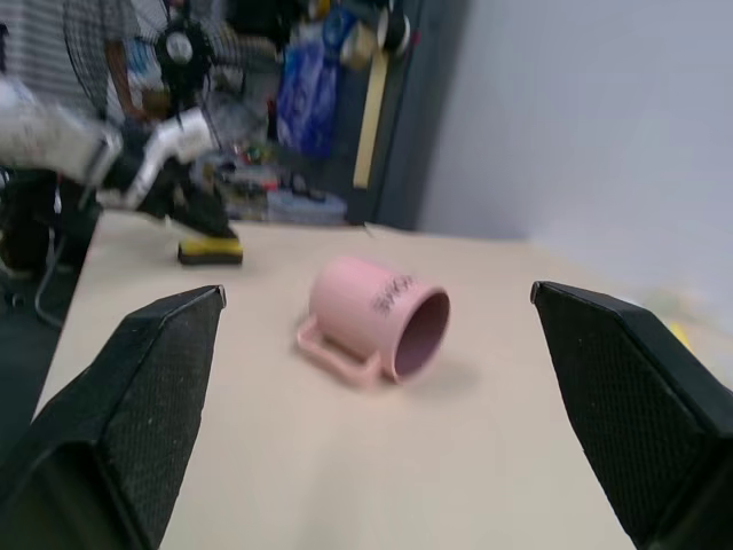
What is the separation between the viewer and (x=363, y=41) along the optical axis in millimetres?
1029

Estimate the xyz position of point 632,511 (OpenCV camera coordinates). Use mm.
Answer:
(42, 36, 68)

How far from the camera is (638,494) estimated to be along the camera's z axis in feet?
0.220

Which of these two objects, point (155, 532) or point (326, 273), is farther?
point (326, 273)

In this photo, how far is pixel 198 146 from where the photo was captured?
0.438 m

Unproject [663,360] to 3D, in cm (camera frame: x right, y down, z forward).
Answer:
(4.4, 1.3, 6.5)

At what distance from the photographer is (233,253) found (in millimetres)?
473

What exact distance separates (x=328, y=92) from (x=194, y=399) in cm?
119.2

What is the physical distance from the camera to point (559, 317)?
92mm

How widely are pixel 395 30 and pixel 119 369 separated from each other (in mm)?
1047

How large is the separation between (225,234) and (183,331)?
1.338 feet

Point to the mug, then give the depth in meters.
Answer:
(378, 320), 0.317 meters

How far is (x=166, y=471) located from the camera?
70 millimetres

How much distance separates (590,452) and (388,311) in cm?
23.6

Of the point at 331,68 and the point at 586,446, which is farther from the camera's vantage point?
the point at 331,68

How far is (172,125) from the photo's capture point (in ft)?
1.408

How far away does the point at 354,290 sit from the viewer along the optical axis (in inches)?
13.06

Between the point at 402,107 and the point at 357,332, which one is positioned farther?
the point at 402,107
